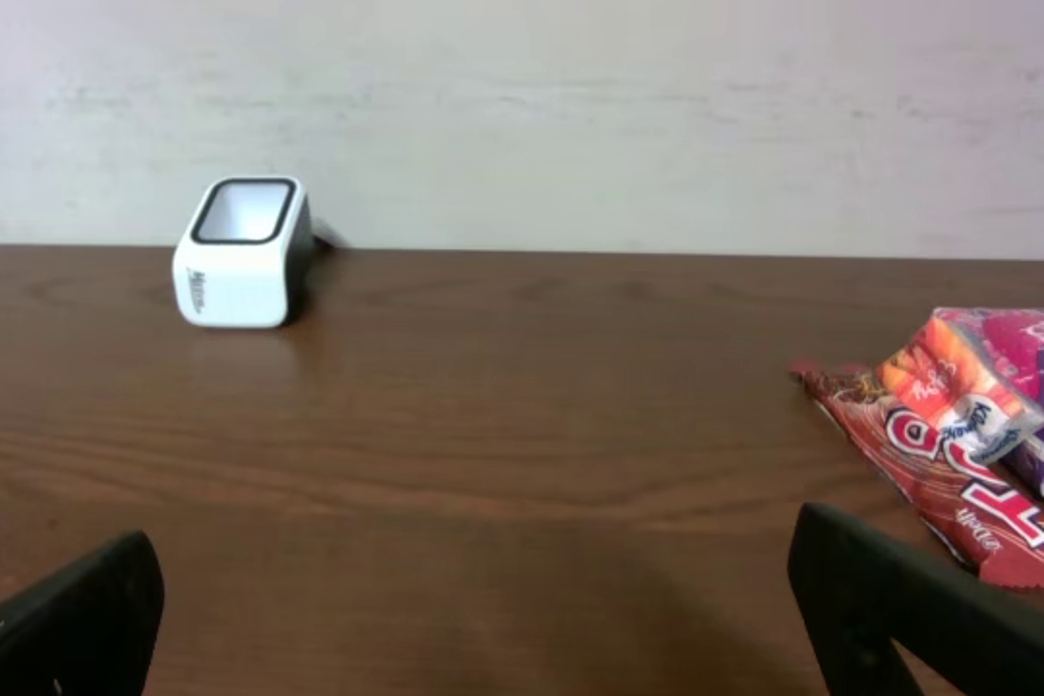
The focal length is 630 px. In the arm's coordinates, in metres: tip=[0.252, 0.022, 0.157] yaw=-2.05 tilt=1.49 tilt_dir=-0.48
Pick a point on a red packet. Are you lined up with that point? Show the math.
Red packet: pixel (1002, 538)
Spot straight below the gripper: below the image
Error right in the image ≈ 0.239 m
Error up in the image ≈ 0.137 m
Image right, in the arm's axes = (cos(yaw), sin(yaw)) = (cos(-2.05), sin(-2.05)) = (-0.461, -0.887)
Image up, in the arm's axes = (-sin(yaw), cos(yaw)) = (0.887, -0.461)
Move = error right * image right + error up * image up = 0.239 * (-0.461, -0.887) + 0.137 * (0.887, -0.461) = (0.011, -0.275) m
New position = tip + move = (0.252, 0.022) + (0.011, -0.275) = (0.263, -0.253) m
Distance to move = sqrt(0.011^2 + (-0.275)^2) = 0.275 m
Lined up (within 0.02 m)? 0.275 >= 0.02, so no
